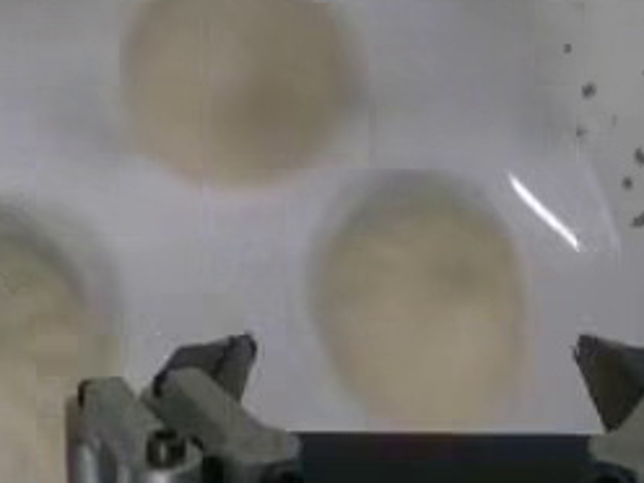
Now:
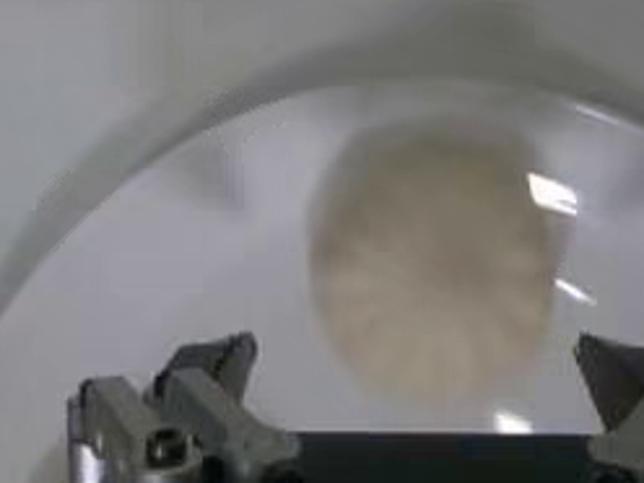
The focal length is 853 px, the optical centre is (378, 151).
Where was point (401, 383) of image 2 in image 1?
[186, 152]
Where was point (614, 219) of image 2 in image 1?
[370, 8]
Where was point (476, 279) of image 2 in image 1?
[253, 59]
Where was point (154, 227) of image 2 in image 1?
out of view
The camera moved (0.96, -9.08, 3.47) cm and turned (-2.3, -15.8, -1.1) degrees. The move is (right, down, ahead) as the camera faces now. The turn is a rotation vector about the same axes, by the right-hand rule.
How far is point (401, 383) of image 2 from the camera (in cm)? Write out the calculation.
In image 1: (186, 152)
Lens distortion: small
With the camera's turn undone = (186, 152) rotated by (2.3, 15.8, 1.1) degrees = (425, 117)
Parallax in y = 117 − 383 = -266 px
Pixels from centre = 117 − 151 = -34 px
Depth = (focal length × move down − pixels from centre × move ahead) / parallax = (853 × (-9.08) − (-34) × 3.47) / (-266) = (-7745.24 − (-117.98)) / (-266) = -7627.26 / (-266) = 28.7 cm
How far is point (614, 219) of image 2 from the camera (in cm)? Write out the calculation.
In image 1: (370, 8)
Lens distortion: small
With the camera's turn undone = (370, 8) rotated by (2.3, 15.8, 1.1) degrees = (615, -31)
Parallax in y = -31 − 219 = -250 px
Pixels from centre = -31 − 151 = -182 px
Depth = (focal length × move down − pixels from centre × move ahead) / parallax = (853 × (-9.08) − (-182) × 3.47) / (-250) = (-7745.24 − (-631.54)) / (-250) = -7113.7 / (-250) = 28.5 cm
